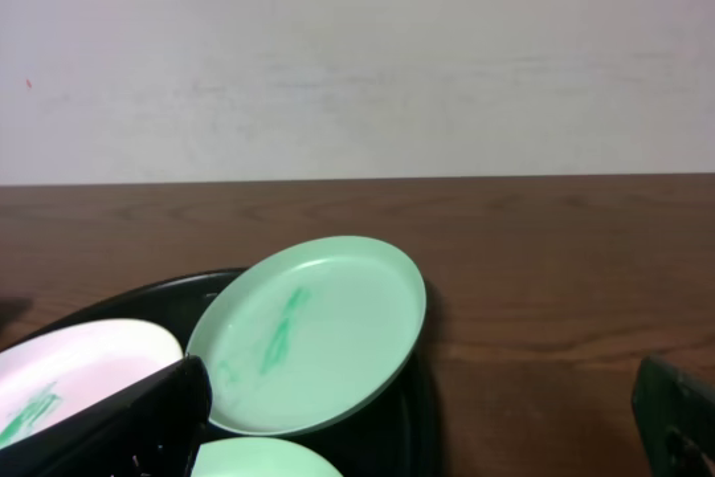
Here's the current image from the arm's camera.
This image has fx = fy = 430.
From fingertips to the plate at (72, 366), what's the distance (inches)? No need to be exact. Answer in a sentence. Measured at the fingertips, my distance to the plate at (72, 366) is 15in.
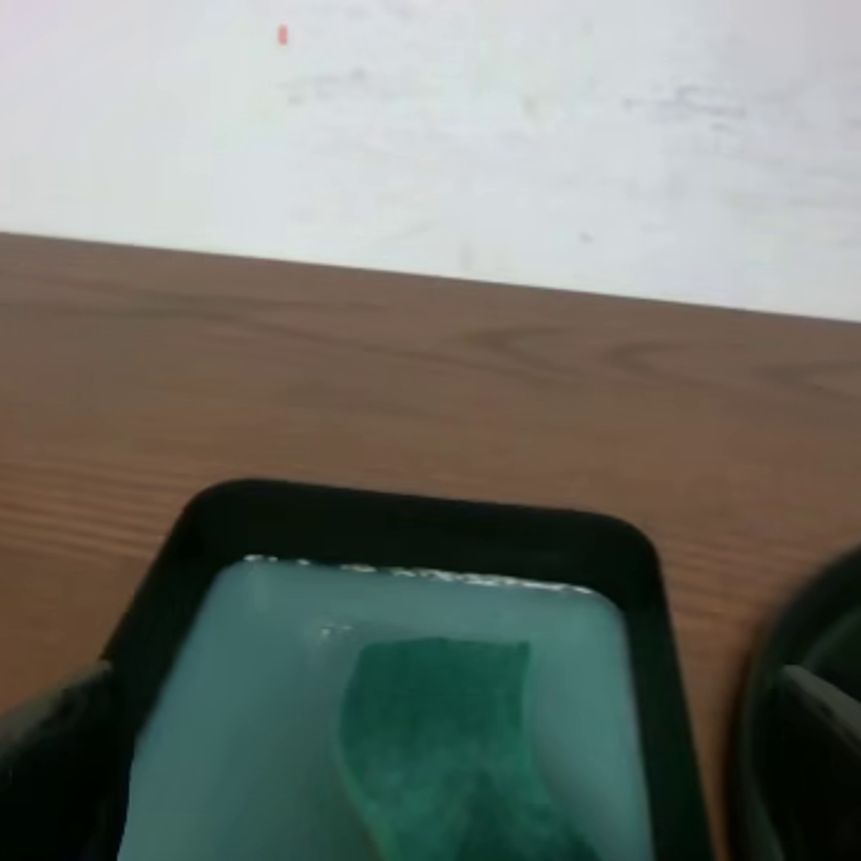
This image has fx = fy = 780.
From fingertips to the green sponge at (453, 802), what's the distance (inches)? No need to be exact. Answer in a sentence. Measured at the fingertips, my distance to the green sponge at (453, 802) is 6in.
